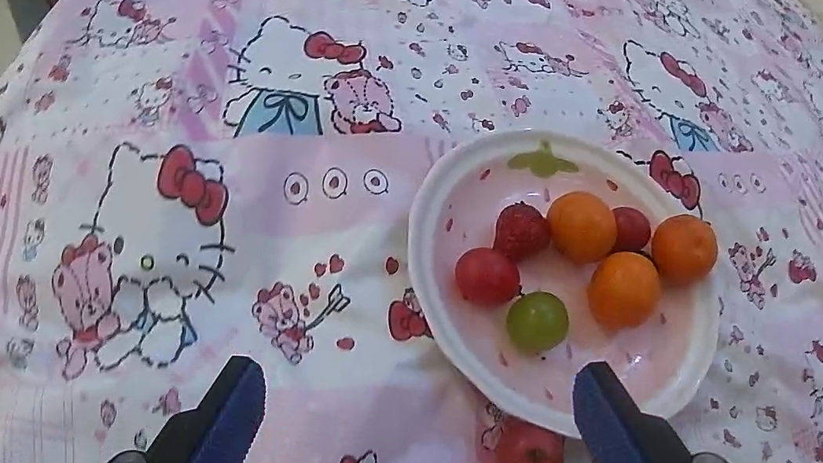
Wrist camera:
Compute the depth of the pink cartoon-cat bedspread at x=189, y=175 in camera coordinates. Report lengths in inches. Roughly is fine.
9 inches
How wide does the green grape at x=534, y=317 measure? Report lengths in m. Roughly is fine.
0.03 metres
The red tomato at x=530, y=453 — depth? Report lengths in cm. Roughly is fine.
19 centimetres
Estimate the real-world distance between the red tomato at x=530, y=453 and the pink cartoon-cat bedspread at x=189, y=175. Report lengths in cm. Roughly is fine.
21 centimetres
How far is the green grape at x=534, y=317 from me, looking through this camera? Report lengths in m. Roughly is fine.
0.24 metres
